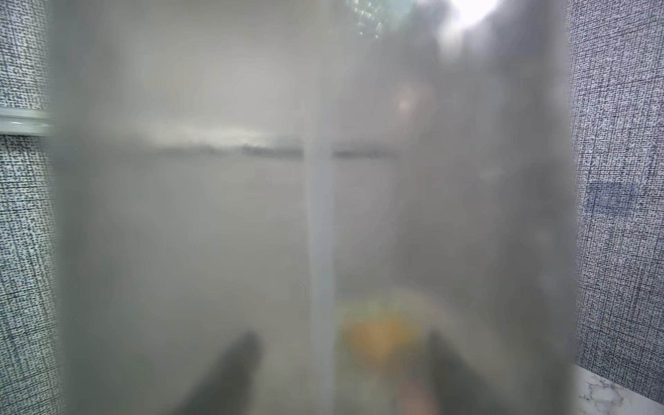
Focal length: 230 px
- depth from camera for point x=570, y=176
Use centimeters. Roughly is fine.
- 46 cm
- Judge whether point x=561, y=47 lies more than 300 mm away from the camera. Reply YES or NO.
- YES
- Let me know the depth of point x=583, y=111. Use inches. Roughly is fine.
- 21 in
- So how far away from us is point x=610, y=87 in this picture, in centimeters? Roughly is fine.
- 51 cm
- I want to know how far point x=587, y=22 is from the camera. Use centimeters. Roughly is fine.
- 51 cm
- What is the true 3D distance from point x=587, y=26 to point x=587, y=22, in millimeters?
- 8 mm
